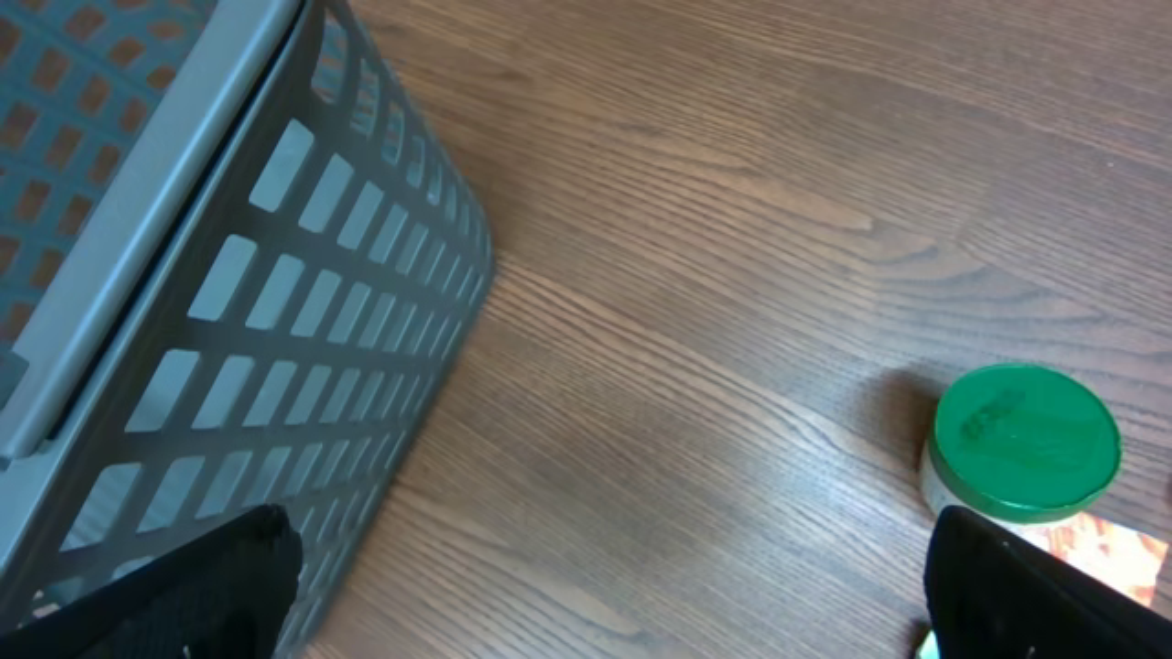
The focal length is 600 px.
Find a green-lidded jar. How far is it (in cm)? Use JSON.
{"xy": [1022, 449], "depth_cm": 24.9}
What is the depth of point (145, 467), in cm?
16.8
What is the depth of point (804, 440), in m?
0.350
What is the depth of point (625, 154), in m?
0.401
